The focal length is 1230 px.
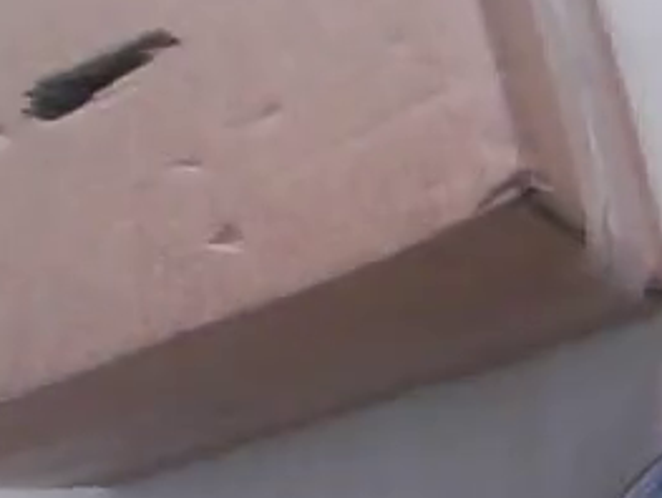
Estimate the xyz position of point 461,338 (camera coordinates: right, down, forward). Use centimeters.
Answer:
(3.1, 2.1, 28.8)

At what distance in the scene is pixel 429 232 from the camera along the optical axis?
0.23m

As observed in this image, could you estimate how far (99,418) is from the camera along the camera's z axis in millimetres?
295

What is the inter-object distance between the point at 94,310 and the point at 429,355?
3.22 inches

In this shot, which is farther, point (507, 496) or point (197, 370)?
point (507, 496)

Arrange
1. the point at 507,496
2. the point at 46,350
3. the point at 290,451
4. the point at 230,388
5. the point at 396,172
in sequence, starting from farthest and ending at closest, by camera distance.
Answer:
the point at 290,451 → the point at 507,496 → the point at 230,388 → the point at 46,350 → the point at 396,172

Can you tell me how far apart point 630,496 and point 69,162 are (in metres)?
0.15

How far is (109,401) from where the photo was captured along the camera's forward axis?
0.933 ft

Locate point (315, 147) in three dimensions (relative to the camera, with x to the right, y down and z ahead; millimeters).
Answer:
(-3, -20, 245)

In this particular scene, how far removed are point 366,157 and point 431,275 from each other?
2.7 cm

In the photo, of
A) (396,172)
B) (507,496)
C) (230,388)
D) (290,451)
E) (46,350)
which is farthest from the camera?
(290,451)

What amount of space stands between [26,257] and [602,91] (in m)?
0.14

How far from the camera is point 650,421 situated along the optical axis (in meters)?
0.30

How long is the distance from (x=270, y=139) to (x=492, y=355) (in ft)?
0.32

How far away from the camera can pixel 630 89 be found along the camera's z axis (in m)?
0.32

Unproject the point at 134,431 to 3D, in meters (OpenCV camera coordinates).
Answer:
(-0.049, 0.046, 0.316)

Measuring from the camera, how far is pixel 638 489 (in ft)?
0.96

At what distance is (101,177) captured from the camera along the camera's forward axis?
0.893ft

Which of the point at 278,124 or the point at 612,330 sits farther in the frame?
the point at 612,330

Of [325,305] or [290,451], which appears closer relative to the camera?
[325,305]

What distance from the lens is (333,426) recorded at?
353 millimetres

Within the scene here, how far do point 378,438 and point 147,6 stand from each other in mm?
136

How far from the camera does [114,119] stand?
0.27m
